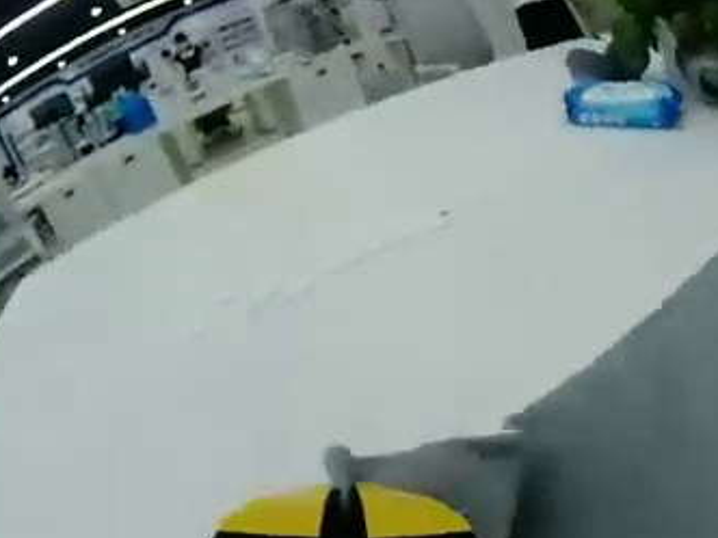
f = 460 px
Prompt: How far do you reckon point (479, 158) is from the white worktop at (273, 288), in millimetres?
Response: roughly 299 mm

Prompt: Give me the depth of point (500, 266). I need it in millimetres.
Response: roughly 350 mm

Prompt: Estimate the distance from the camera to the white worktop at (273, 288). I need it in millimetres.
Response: roughly 429 mm

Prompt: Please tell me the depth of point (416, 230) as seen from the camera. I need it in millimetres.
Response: roughly 441 mm

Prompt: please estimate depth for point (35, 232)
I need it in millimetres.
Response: roughly 2118 mm

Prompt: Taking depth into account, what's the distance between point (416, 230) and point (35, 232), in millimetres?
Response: roughly 2515 mm

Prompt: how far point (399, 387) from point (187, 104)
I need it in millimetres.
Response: roughly 3012 mm

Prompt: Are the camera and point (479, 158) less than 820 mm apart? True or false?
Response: true

